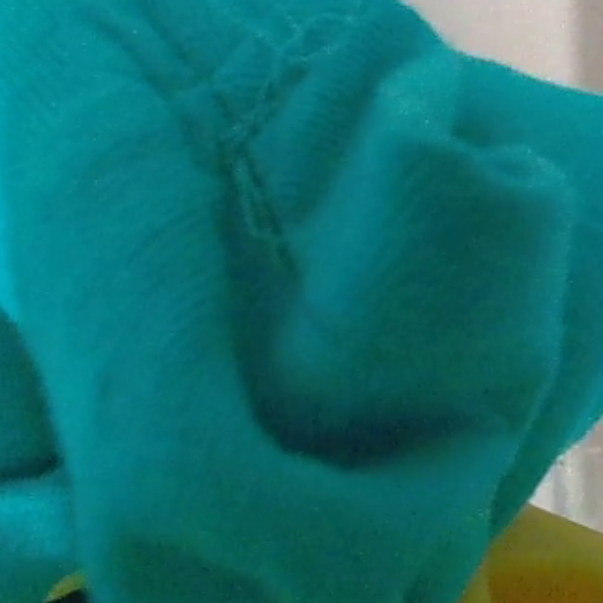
Input: my fingertips and the fabric seen at x=433, y=309: how far apart? Reply in plain English.
Output: Estimated at 0.047 metres.
